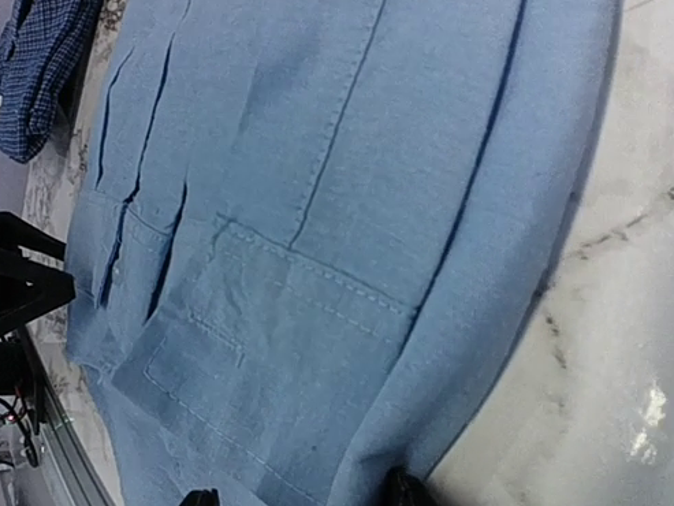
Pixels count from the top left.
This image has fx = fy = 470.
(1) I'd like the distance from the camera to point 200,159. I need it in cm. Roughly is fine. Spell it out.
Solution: sixteen centimetres
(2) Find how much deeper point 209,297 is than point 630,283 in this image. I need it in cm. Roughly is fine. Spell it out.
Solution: five centimetres
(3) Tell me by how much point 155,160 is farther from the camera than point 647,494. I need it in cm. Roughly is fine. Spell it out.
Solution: twelve centimetres
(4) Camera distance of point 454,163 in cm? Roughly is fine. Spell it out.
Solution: eight centimetres
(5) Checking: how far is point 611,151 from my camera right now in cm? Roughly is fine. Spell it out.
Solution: seven centimetres
